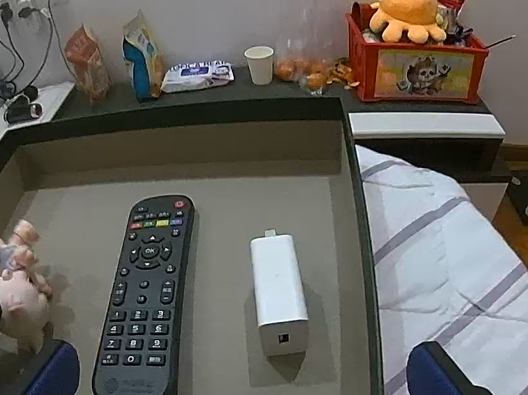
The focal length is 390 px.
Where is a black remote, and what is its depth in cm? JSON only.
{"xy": [136, 361], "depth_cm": 18.6}
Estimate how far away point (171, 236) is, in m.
0.243
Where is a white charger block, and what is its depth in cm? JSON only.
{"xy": [281, 310], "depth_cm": 17.3}
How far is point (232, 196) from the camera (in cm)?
27.8
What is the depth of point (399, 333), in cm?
19.8
